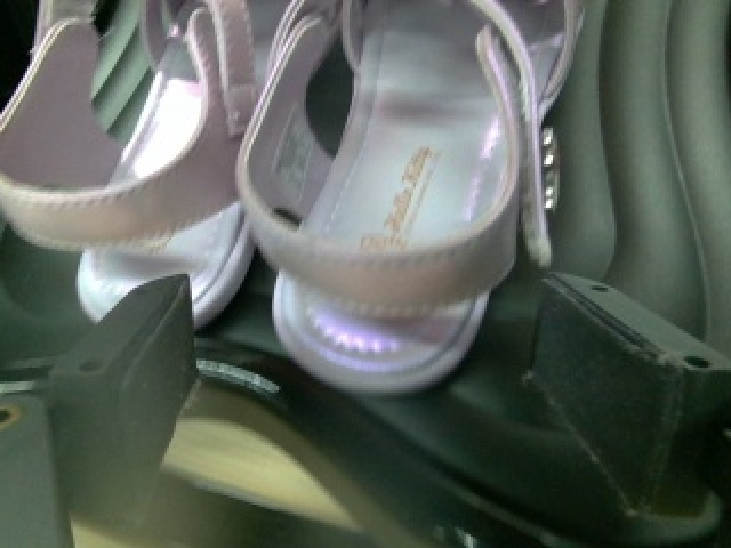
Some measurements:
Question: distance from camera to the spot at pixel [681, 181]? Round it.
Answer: 0.14m from the camera.

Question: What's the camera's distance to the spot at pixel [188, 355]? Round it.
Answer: It's 0.09m away.

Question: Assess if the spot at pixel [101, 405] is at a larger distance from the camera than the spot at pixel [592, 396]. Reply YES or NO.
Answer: NO

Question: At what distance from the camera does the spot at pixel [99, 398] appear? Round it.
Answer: Around 0.06m.

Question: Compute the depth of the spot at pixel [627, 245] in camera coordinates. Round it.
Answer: Maybe 0.14m.

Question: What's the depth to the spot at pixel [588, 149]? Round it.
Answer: Around 0.16m.

